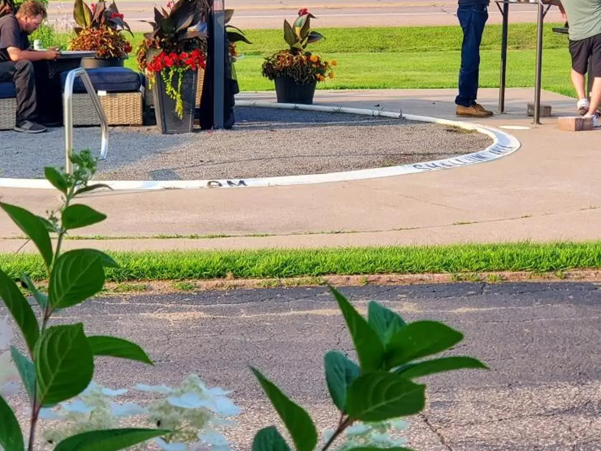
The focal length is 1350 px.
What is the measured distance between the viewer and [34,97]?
1369cm

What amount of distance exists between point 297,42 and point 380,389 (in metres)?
14.3

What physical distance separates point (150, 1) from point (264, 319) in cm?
3206

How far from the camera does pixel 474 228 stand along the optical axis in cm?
879

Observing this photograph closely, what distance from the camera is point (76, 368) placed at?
1.49 meters

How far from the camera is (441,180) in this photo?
10.6 metres

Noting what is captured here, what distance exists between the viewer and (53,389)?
150 centimetres

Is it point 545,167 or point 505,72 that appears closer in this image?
point 545,167

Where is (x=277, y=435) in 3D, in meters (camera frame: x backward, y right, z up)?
(-1.63, -0.03, -0.25)

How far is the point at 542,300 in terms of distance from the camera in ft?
23.8

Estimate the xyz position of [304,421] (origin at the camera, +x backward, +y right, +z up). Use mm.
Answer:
(-1497, 4, -216)

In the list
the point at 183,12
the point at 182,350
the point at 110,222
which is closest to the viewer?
the point at 182,350

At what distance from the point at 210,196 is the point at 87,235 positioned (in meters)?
1.89

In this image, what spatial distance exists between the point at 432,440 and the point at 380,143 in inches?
301

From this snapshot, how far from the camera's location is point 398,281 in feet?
25.2

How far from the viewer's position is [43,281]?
7.42 m

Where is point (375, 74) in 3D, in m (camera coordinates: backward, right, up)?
(-20.97, 1.17, 2.35)

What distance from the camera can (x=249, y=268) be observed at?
7.69m

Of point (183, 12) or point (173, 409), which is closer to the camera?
point (173, 409)

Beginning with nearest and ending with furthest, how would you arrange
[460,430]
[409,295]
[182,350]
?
[460,430] < [182,350] < [409,295]

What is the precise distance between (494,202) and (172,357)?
4204mm

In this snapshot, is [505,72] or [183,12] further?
[505,72]

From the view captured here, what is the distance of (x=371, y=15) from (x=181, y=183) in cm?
2384
